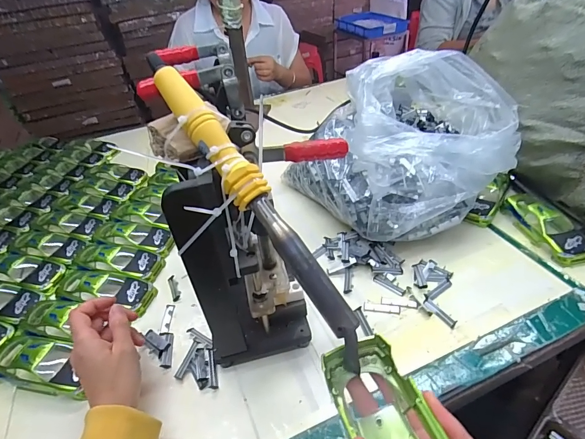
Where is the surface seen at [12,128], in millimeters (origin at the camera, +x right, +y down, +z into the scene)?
(-1084, -354, 1371)

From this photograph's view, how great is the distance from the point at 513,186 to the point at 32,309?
736 mm

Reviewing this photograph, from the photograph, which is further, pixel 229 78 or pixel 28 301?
pixel 28 301

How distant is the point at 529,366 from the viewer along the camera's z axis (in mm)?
376

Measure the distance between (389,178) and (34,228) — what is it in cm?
57.4

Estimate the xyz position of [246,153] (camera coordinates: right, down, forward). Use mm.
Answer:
(-38, -55, 294)

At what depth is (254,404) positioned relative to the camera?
36.2cm

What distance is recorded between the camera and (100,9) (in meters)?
2.021

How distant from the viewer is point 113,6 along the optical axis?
2058 mm

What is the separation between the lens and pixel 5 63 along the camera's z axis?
192.1 cm

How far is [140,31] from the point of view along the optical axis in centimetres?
216.4

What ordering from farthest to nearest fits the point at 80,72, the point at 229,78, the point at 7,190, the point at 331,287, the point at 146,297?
1. the point at 80,72
2. the point at 7,190
3. the point at 146,297
4. the point at 229,78
5. the point at 331,287

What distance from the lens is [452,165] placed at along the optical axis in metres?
0.454

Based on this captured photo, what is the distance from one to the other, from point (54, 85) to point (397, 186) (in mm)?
2355

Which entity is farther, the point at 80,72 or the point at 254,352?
the point at 80,72

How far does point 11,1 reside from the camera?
1.814 meters

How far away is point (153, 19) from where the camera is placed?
2.192 meters

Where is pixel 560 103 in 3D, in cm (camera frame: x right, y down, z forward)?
(38.0, -16.4, 50.1)

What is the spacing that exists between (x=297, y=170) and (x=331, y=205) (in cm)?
11.2

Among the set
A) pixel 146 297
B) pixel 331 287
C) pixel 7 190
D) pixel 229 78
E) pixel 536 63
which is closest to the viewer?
pixel 331 287

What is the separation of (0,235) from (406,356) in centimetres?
65.0

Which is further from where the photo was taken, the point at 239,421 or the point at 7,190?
the point at 7,190

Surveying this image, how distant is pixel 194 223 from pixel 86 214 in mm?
450
